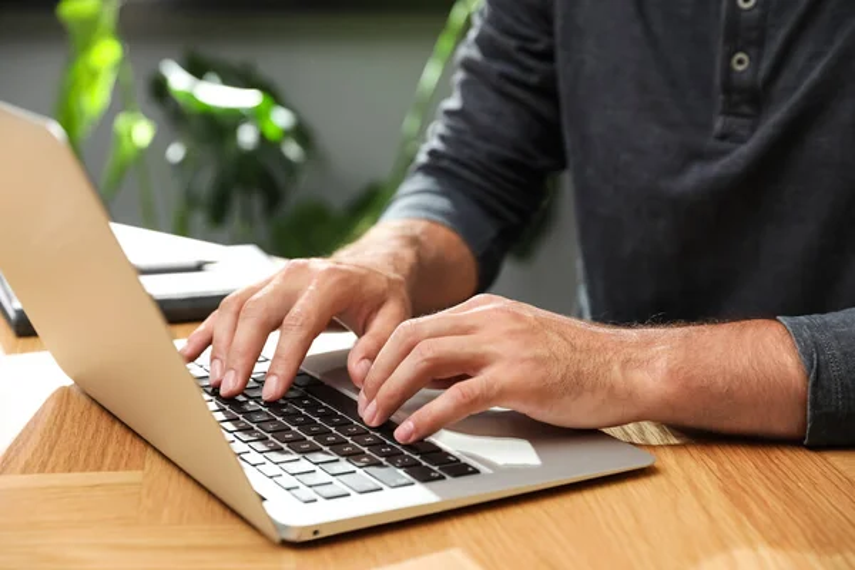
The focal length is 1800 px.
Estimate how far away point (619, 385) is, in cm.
104.7
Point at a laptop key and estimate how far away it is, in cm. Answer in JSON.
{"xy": [335, 399], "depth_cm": 107.2}
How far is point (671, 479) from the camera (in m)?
0.990
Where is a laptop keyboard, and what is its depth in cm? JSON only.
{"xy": [321, 442], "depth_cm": 99.0}
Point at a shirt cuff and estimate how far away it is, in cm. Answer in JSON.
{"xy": [453, 218], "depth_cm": 149.7}
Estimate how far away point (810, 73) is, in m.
1.361
